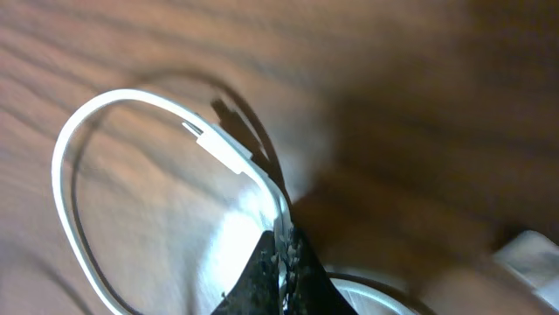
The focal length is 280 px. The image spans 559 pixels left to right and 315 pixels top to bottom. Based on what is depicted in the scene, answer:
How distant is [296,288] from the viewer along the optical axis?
62mm

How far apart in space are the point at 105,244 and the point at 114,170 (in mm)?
34

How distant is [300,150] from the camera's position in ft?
0.31

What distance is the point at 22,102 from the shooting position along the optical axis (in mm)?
123

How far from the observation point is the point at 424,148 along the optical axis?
0.08 meters

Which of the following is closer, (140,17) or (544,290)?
(544,290)

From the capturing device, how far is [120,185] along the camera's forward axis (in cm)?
11.5

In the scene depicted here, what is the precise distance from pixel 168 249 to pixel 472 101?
117mm

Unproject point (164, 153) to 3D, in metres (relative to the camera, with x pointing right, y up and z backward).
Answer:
(-0.043, 0.001, -0.107)

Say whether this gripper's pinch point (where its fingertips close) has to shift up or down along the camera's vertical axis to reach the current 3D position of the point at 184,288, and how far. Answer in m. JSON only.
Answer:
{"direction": "down", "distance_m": 0.019}

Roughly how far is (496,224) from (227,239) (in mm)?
87

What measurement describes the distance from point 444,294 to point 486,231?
0.02 meters

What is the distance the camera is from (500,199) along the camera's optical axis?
0.263 ft

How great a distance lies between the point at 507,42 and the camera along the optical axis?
74 mm

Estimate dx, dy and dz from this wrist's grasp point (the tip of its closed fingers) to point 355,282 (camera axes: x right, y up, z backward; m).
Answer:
(0.027, -0.008, 0.000)

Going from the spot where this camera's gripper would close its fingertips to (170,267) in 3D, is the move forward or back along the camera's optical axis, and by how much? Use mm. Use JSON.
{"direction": "forward", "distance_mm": 20}

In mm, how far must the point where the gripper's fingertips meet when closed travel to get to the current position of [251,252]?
13

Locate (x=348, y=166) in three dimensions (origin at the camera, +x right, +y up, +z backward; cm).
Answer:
(2.3, -0.3, -9.0)

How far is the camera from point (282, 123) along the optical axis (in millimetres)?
94

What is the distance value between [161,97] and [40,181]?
0.250 feet

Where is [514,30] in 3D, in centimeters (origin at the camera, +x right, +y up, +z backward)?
(6.2, 3.3, -7.4)

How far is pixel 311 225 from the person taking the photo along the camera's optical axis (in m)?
0.10

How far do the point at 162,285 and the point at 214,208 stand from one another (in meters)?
0.04

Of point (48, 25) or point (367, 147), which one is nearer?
point (367, 147)
